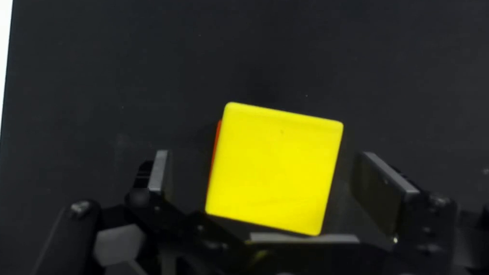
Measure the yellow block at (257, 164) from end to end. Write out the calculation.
Physical size ~ 5.6 cm
Opposite edges: (215, 156), (331, 179)
Apparent size = sqrt((331 - 215)**2 + (179 - 156)**2) = 118 px
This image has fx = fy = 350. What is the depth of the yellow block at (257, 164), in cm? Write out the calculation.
Distance from the camera = focal length * physical size / apparent size = 350 * 5.6 / 118 = 16.6 cm
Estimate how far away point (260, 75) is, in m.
0.25
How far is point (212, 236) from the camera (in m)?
0.09
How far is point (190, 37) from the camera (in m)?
0.25
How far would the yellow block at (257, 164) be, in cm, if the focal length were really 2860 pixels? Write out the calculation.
Distance from the camera = focal length * physical size / apparent size = 2860 * 5.6 / 118 = 135.7 cm
